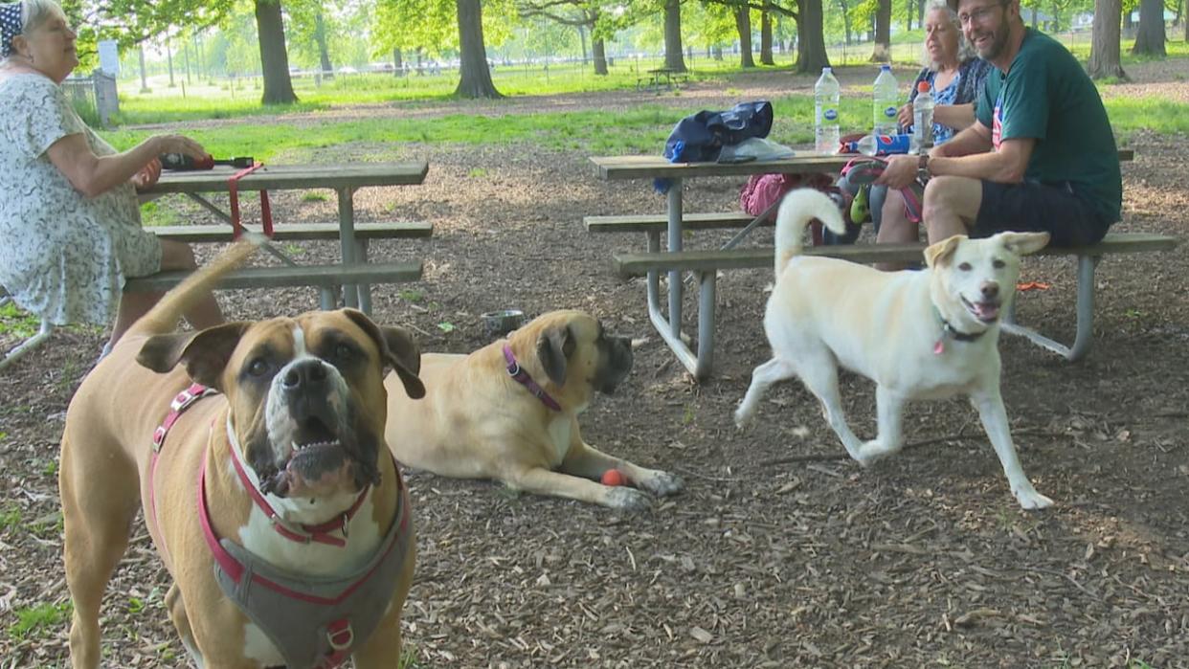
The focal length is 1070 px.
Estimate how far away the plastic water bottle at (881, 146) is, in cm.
588.3
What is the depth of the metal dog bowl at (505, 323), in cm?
618.4
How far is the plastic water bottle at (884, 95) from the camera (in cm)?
618.8
